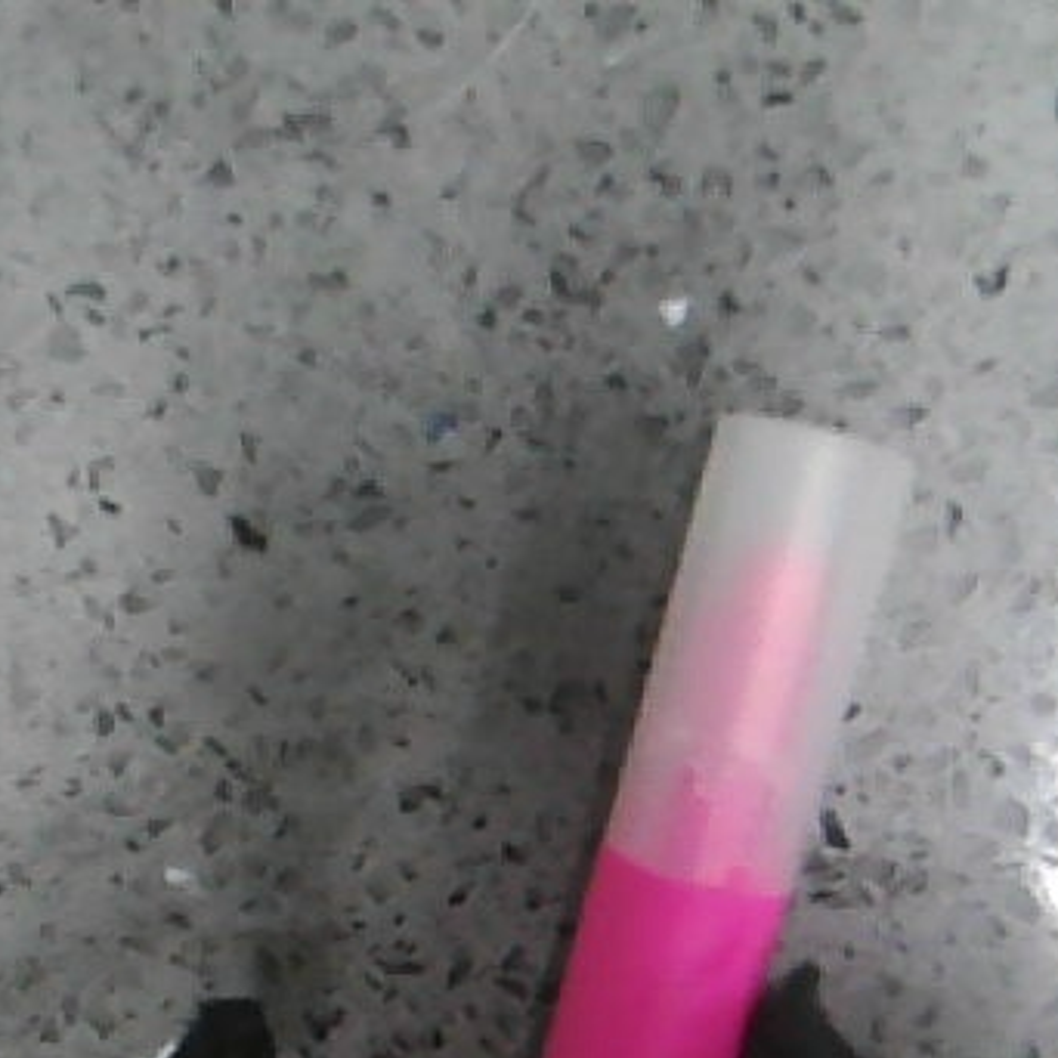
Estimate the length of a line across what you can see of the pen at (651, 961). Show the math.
True span ≈ 1.5 cm
Endpoints: (577, 941), (759, 991)
Span in the image = √((759 − 577)² + (991 − 941)²) = 189 px
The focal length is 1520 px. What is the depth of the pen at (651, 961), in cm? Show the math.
Depth = focal length × true span ÷ span in the image = 1520 × 1.5 ÷ 189 = 12.1 cm
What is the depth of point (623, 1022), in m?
0.117
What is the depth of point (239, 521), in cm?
13.4
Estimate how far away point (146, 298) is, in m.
0.135
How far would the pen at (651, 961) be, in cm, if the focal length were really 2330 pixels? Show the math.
Depth = focal length × true span ÷ span in the image = 2330 × 1.5 ÷ 189 = 18.5 cm
